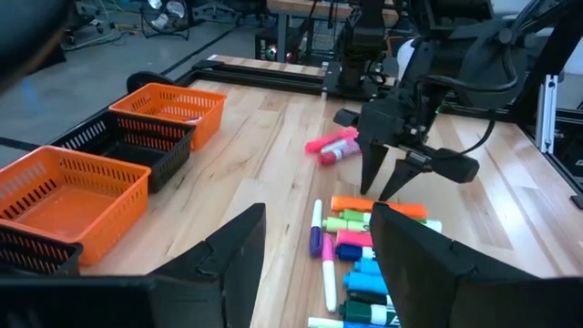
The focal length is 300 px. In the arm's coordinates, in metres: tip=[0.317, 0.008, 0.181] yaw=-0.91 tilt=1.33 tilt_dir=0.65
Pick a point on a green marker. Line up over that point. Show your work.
Green marker: pixel (332, 223)
Where the gripper would land: below the picture
Offset right in the picture ≈ 0.040 m
Offset up in the picture ≈ 0.173 m
Picture right, in the arm's axes = (cos(yaw), sin(yaw)) = (cos(-0.91), sin(-0.91)) = (0.614, -0.790)
Picture up, in the arm's axes = (-sin(yaw), cos(yaw)) = (0.790, 0.614)
Move = offset right × picture right + offset up × picture up = 0.040 × (0.614, -0.790) + 0.173 × (0.790, 0.614) = (0.161, 0.075) m
New position = tip + move = (0.317, 0.008) + (0.161, 0.075) = (0.478, 0.083) m
Length of the move = √(0.161² + 0.075²) = 0.178 m
Lined up to begin with (within 0.02 m)? 0.178 ≥ 0.02, so no
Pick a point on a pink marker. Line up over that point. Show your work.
Pink marker: pixel (314, 145)
Where the gripper would land: below the picture
Offset right in the picture ≈ 0.029 m
Offset up in the picture ≈ 0.351 m
Picture right, in the arm's axes = (cos(yaw), sin(yaw)) = (cos(-0.91), sin(-0.91)) = (0.614, -0.790)
Picture up, in the arm's axes = (-sin(yaw), cos(yaw)) = (0.790, 0.614)
Move = offset right × picture right + offset up × picture up = 0.029 × (0.614, -0.790) + 0.351 × (0.790, 0.614) = (0.295, 0.193) m
New position = tip + move = (0.317, 0.008) + (0.295, 0.193) = (0.612, 0.201) m
Length of the move = √(0.295² + 0.193²) = 0.353 m
Lined up to begin with (within 0.02 m)? 0.353 ≥ 0.02, so no
